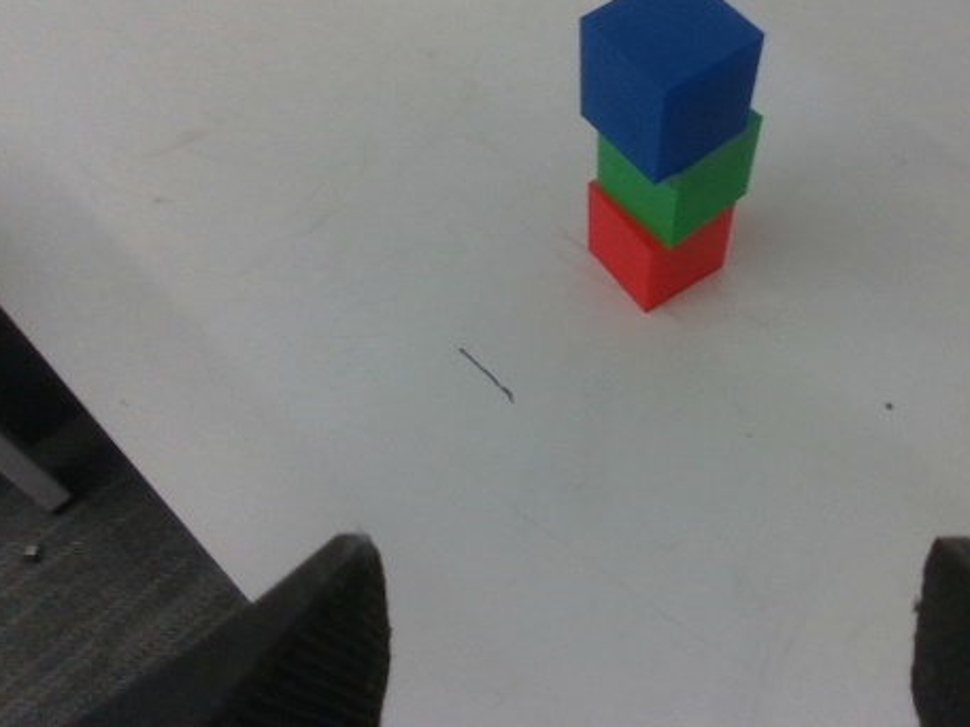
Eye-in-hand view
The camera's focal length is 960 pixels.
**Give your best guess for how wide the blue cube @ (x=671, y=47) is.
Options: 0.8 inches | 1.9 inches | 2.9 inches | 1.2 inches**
2.9 inches

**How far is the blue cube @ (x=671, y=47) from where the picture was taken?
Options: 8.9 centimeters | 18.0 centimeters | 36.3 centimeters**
36.3 centimeters

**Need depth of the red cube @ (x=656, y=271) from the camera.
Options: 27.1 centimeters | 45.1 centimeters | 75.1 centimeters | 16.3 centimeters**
45.1 centimeters

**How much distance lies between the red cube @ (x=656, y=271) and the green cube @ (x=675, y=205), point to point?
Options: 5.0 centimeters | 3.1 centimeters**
5.0 centimeters

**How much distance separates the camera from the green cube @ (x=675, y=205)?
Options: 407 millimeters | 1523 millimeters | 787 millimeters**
407 millimeters

